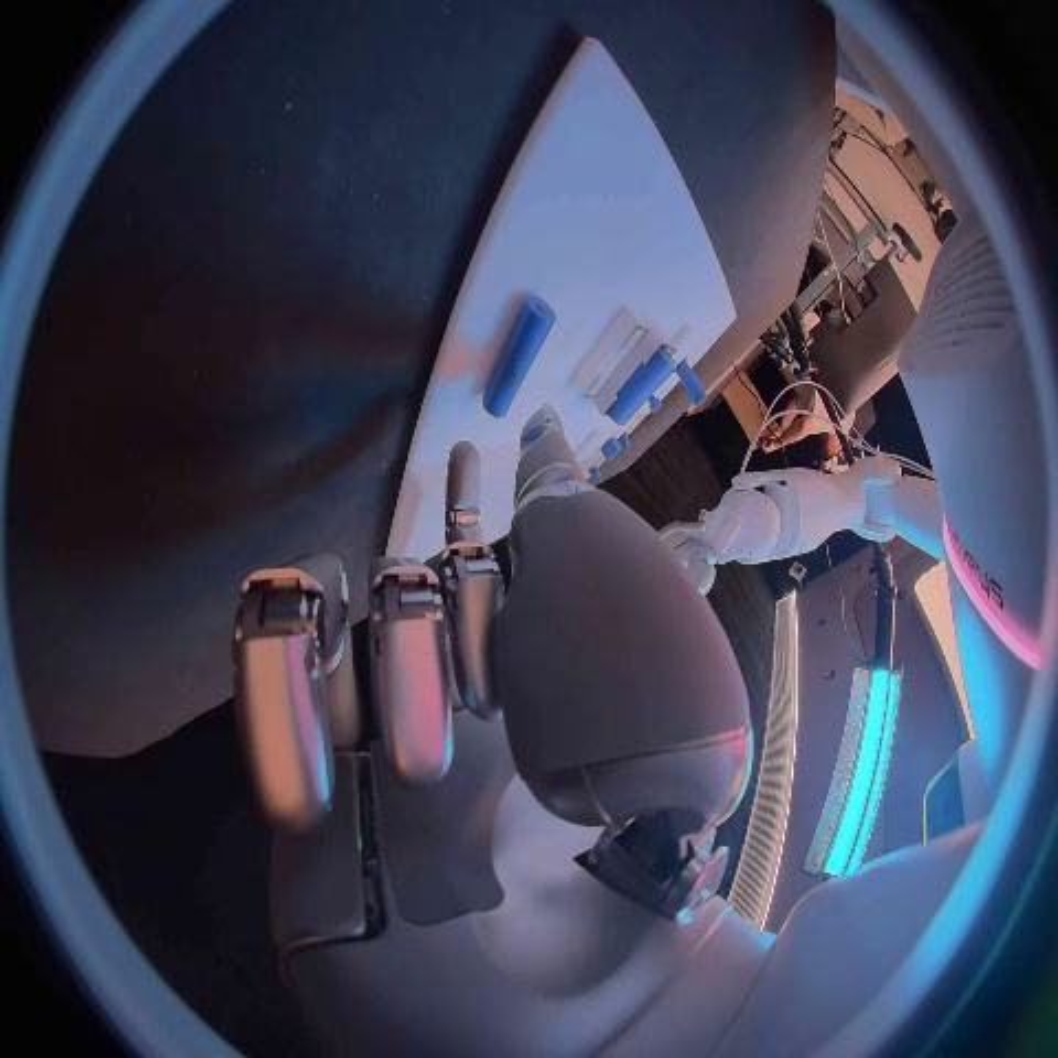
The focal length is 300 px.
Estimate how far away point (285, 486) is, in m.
0.105
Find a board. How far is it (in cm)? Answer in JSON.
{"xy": [583, 199], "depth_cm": 8.1}
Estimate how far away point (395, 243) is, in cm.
6.6
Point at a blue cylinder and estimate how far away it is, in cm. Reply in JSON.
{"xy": [521, 355], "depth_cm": 11.4}
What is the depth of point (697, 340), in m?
0.265
